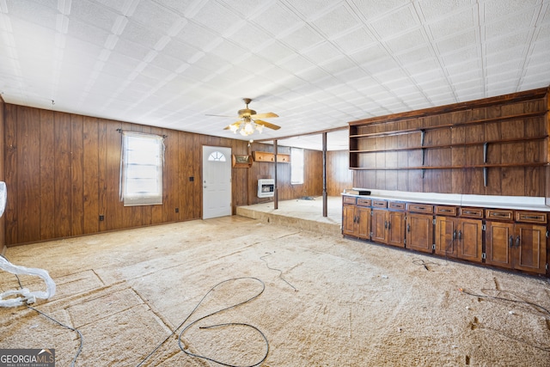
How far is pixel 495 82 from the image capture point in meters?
2.96

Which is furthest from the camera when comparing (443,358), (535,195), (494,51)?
(535,195)

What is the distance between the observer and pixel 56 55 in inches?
93.7

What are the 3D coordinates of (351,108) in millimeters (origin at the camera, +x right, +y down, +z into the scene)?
(1386, -1347, 4164)

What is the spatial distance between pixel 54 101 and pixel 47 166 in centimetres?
132

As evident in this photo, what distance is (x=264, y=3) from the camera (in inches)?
65.0

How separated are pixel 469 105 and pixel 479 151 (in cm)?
77

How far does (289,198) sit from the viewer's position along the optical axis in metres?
9.59

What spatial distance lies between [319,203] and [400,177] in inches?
159

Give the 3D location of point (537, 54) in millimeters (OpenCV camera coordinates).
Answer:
(2598, -1276, 2287)

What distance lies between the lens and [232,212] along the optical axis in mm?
7504

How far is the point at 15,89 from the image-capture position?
11.0 feet

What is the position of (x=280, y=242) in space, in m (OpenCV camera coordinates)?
(0.11, 1.16, 4.51)

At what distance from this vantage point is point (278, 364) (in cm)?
160

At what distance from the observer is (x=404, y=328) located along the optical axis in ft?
6.48

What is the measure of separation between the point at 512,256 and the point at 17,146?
7953 millimetres

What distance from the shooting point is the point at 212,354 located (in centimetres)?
170

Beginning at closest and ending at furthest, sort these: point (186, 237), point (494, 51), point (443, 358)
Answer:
point (443, 358) → point (494, 51) → point (186, 237)

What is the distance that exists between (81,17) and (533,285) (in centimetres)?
529

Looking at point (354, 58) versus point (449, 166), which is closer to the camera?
point (354, 58)

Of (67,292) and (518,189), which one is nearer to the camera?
(67,292)

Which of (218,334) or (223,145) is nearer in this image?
(218,334)

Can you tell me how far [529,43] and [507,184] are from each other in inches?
91.6
